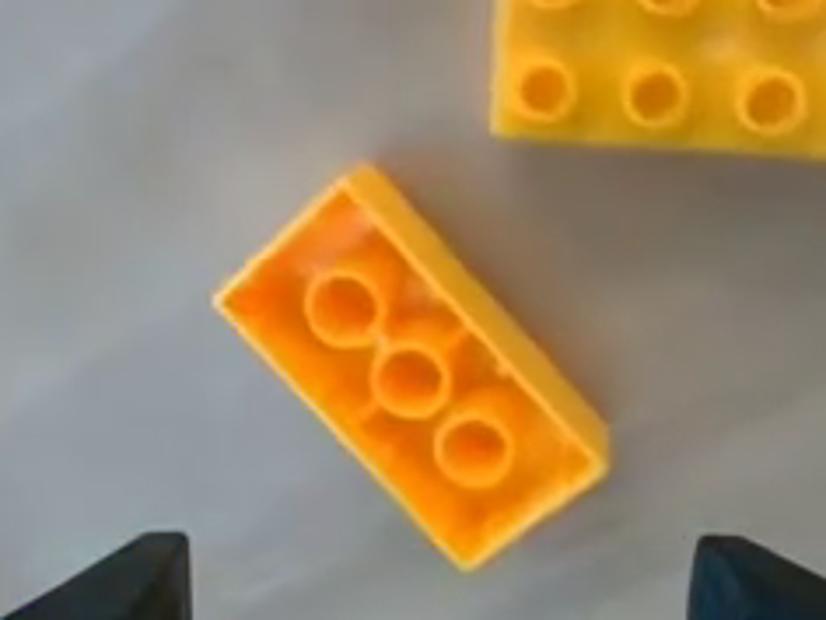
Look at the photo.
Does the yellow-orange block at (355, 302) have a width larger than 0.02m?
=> Yes.
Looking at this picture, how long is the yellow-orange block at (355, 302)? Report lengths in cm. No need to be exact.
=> 6cm.
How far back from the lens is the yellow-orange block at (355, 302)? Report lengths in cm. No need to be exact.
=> 19cm.
